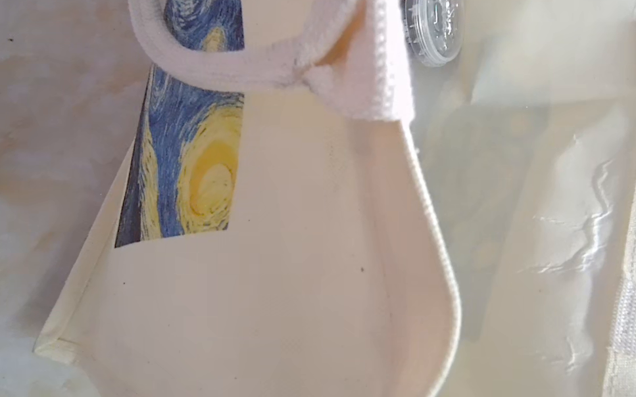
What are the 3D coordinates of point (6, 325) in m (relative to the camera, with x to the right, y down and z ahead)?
(-0.204, 0.079, 0.321)

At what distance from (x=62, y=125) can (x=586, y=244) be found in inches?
14.70

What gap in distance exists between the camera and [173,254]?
165mm

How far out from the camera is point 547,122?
0.870 ft

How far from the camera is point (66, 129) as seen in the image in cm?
36.0

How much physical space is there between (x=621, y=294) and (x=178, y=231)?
21.4cm

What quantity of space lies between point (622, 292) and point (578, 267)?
2.4cm

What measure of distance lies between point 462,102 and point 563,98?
0.229 ft

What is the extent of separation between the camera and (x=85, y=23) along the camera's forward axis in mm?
385

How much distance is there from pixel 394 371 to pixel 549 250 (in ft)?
0.64

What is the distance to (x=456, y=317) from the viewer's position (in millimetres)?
74

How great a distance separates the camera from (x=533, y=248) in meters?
0.25

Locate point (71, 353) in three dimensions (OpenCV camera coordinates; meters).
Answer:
(-0.161, 0.097, 0.316)

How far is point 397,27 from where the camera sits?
0.07 meters

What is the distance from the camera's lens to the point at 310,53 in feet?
0.26

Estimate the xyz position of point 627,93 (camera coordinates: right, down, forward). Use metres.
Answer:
(0.179, -0.057, 0.235)

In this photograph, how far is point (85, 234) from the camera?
34.3cm
